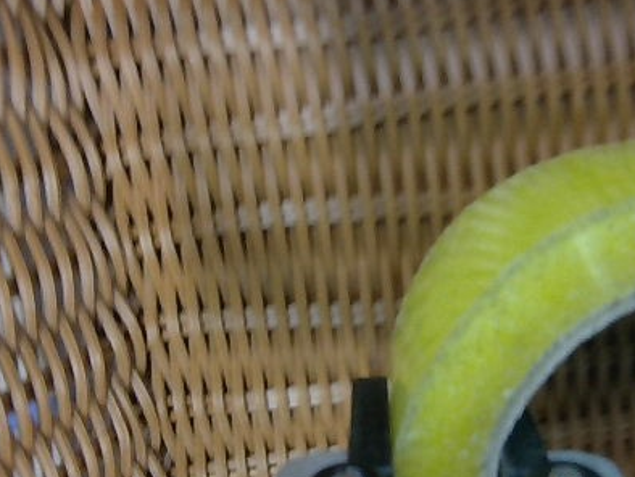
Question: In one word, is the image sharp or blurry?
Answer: Blurry

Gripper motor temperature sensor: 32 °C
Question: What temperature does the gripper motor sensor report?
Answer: The gripper motor sensor reports 32 °C.

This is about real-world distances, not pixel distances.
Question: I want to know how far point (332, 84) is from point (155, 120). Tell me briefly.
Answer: Point (332, 84) and point (155, 120) sit about 4.1 cm from each other.

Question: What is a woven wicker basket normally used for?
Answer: Holding or storing things

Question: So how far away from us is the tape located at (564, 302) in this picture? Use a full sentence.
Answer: The image puts the tape located at (564, 302) at a depth of 10.9 cm.

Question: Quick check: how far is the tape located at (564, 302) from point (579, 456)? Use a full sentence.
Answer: Point (579, 456) lies at a distance from the tape located at (564, 302) of about 3.1 cm.

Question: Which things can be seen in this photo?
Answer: A curved yellow-green object, a woven wicker surface and parts of a dark gripper are in view.

